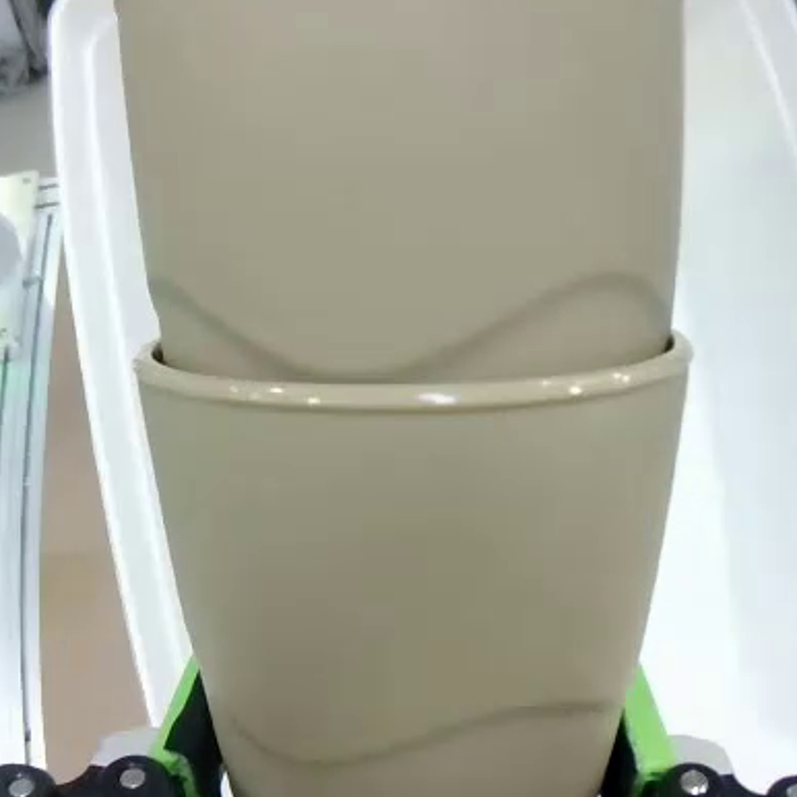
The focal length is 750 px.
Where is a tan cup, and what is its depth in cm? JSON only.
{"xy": [413, 564], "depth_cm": 7.2}
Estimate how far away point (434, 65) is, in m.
0.056
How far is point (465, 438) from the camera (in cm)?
6.7
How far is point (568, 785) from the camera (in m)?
0.094
